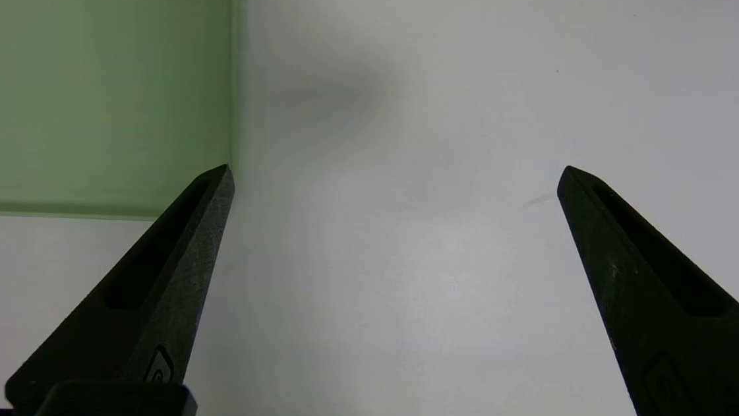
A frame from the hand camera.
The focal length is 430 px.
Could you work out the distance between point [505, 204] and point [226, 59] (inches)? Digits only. 8.0
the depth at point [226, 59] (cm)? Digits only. 26.2
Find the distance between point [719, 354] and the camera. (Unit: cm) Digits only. 6.8
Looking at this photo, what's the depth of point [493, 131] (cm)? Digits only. 27.9
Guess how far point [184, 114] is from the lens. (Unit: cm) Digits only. 26.6
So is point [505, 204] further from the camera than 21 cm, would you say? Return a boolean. True
